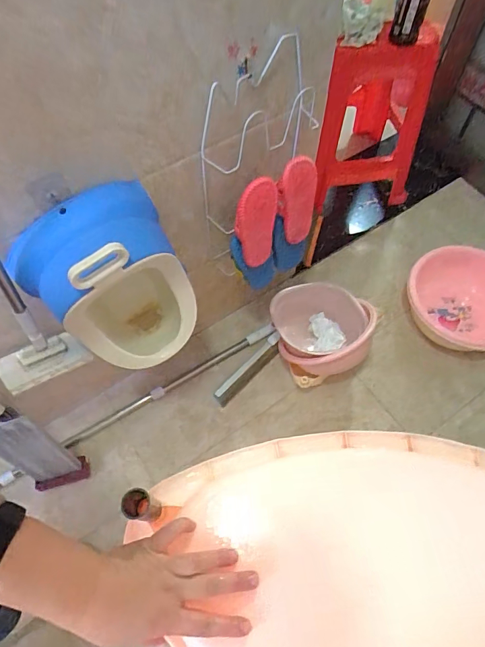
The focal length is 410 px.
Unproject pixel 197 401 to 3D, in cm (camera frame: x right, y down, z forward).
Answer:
(-12.2, 20.8, 109.9)

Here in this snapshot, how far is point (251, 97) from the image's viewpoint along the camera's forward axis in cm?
63.7

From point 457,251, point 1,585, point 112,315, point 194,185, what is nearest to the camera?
point 1,585

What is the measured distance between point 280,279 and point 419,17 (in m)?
0.66

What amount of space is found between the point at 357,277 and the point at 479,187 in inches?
16.30

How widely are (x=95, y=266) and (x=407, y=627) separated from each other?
0.56 metres

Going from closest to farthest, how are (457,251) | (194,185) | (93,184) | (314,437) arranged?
(314,437) → (93,184) → (194,185) → (457,251)

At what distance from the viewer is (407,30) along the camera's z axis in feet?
2.65

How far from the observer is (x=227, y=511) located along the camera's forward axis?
0.47m

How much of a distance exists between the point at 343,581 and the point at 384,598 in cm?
4.3

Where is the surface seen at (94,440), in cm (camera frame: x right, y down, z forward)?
(-38.5, 30.4, 106.8)

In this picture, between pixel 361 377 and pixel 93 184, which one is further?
pixel 361 377

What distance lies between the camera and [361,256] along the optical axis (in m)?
1.18

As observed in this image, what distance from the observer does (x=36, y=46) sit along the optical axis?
17.91 inches

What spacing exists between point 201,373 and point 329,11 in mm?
831

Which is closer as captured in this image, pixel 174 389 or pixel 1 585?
pixel 1 585

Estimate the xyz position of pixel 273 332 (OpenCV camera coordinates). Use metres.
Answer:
(0.086, 0.025, 1.132)

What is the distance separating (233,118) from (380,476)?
1.870ft

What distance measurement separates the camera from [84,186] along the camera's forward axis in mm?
613

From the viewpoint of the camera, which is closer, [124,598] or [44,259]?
[124,598]

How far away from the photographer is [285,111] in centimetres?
68.2

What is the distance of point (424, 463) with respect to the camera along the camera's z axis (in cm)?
45.7

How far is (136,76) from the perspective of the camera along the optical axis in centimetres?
54.1
